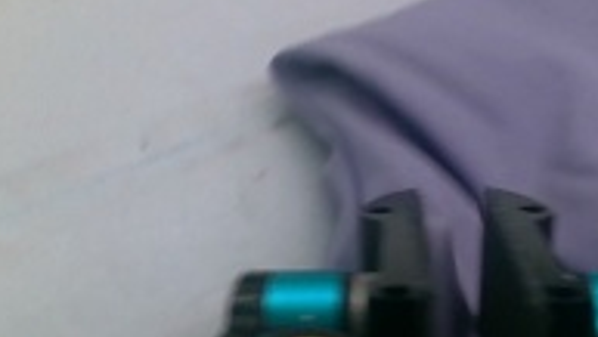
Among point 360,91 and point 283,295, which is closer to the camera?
point 283,295

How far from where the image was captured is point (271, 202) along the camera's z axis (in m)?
0.139

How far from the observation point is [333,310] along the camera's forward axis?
0.262 ft

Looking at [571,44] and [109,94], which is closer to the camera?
[109,94]

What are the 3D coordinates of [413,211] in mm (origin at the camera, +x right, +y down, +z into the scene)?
(17, 6, 97)

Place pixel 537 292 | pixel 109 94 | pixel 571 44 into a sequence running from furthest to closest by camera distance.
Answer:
1. pixel 571 44
2. pixel 109 94
3. pixel 537 292

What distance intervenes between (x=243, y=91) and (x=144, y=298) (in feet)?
0.185

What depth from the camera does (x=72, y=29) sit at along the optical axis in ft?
0.547

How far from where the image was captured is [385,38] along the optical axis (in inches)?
6.60

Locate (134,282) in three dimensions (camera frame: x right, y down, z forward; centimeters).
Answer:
(-2.9, 2.1, 12.4)

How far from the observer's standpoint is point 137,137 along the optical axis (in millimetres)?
147

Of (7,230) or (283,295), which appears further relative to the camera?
(7,230)

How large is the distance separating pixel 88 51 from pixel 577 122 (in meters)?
0.115

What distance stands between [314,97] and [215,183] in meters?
0.029

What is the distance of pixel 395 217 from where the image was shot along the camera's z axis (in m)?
0.094

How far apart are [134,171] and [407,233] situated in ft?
0.229

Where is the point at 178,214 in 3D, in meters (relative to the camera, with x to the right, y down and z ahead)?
(-0.023, 0.009, 0.135)

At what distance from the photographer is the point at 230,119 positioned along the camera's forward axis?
0.501 ft

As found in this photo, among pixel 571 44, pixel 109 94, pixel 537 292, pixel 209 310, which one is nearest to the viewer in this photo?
pixel 537 292

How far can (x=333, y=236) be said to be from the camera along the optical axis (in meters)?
0.134

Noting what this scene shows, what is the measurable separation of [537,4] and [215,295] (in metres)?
0.126

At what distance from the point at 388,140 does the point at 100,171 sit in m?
0.058

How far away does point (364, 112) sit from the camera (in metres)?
0.149
